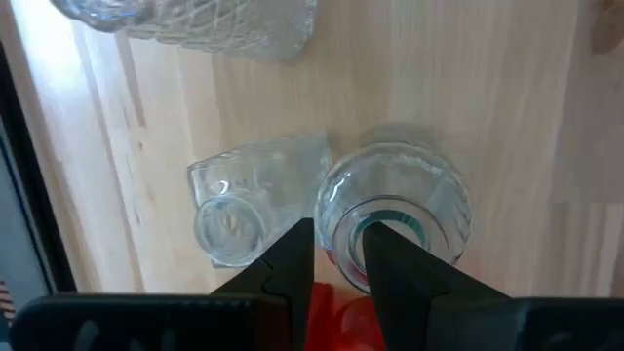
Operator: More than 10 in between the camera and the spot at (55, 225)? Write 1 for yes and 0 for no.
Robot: 1
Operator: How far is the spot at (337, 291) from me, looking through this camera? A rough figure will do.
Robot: Roughly 22 cm.
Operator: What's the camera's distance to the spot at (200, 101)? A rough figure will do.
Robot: Roughly 26 cm.
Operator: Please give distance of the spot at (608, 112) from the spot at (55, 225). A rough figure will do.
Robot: Roughly 49 cm.
